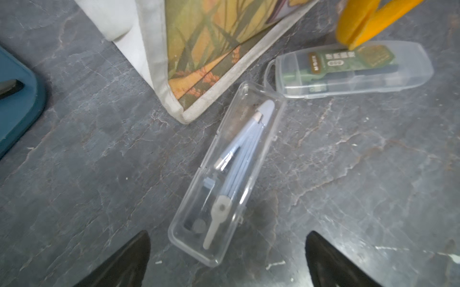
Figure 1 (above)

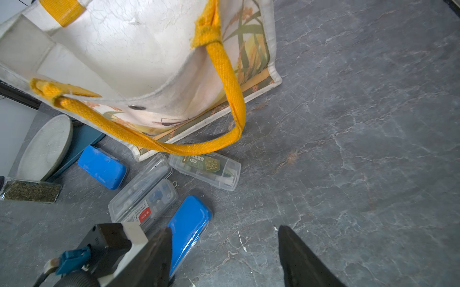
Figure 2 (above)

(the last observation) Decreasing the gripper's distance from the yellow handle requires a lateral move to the left.
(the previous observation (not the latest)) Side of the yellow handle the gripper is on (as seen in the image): left
